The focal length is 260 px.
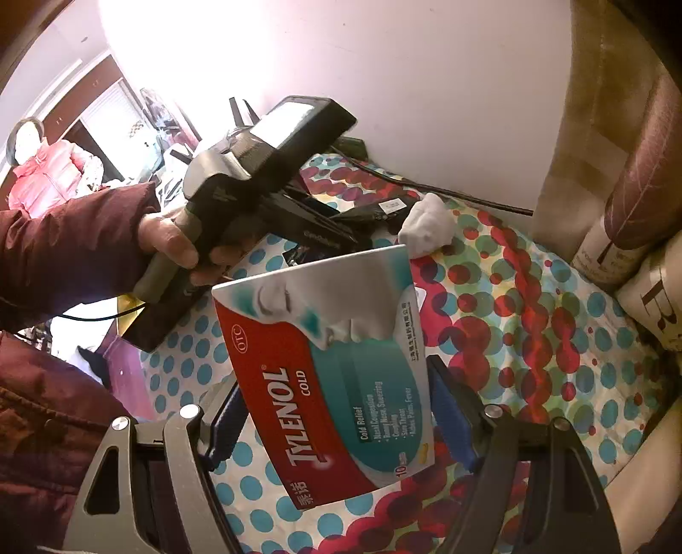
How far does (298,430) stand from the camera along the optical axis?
86 millimetres

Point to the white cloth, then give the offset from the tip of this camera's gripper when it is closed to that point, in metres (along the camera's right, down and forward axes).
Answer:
[426,230], offset (0.075, -0.088, 0.089)

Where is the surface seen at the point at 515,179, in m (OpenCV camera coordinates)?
(0.169, -0.107, 0.195)

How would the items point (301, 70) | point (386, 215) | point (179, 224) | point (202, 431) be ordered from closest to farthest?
point (202, 431) < point (179, 224) < point (386, 215) < point (301, 70)

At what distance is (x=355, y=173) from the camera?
347 mm

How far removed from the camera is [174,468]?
0.154 feet

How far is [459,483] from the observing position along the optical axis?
13.4 centimetres

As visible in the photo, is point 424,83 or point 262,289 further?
point 424,83

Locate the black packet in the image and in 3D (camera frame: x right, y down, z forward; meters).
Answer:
(375, 211), at (0.036, -0.081, 0.262)

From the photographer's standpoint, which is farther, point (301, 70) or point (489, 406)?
point (301, 70)

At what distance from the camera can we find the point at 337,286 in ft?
0.291

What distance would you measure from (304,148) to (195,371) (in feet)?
0.830

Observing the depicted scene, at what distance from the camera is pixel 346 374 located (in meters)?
0.090

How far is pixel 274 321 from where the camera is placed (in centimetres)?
8.5

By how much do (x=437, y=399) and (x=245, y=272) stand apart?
272 mm

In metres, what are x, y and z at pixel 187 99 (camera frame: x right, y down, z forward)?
(-0.693, -0.860, 0.799)

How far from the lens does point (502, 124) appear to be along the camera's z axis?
0.544 feet

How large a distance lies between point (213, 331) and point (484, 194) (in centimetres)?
34.0

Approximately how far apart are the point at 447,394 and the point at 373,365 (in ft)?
0.101
